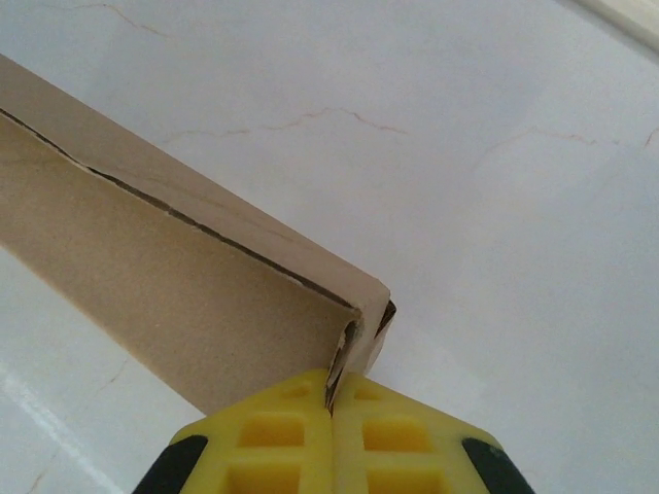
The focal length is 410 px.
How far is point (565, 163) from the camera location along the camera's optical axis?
340mm

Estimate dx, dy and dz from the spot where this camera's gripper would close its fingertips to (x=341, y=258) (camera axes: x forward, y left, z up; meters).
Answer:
(0.215, -0.009, 0.025)

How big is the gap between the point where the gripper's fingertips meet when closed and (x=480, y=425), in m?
0.233

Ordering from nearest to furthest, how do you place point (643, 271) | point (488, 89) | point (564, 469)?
1. point (564, 469)
2. point (643, 271)
3. point (488, 89)

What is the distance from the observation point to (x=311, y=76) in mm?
356

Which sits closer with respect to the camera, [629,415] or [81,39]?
[629,415]

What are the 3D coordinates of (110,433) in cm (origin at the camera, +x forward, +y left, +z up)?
(27.1, 14.6, -12.6)

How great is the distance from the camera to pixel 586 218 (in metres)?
0.327

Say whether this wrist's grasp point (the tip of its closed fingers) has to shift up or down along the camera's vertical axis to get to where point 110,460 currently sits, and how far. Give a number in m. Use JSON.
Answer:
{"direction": "down", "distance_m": 0.108}

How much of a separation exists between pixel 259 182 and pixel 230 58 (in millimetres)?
125

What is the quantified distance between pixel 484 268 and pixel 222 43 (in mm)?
298

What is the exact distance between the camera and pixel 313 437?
0.210ft

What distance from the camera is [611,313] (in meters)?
0.305

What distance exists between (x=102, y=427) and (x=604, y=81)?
498mm

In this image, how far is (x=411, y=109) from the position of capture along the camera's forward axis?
1.147 ft

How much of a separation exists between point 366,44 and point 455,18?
93mm

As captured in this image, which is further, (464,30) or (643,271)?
(464,30)

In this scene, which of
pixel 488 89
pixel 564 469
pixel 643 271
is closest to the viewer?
pixel 564 469

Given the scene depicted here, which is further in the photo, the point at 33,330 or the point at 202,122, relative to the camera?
the point at 202,122

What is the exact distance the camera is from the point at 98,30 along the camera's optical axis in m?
0.362

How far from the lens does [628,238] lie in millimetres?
323

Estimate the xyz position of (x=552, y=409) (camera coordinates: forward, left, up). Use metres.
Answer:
(0.285, -0.160, -0.115)

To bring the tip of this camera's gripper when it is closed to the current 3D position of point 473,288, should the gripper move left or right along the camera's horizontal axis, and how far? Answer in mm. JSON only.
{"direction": "right", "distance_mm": 110}

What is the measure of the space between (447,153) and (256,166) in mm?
159

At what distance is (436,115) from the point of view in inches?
13.74

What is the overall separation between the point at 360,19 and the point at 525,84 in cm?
16.2

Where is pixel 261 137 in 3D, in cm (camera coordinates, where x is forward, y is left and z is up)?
(33.7, 5.5, 9.1)
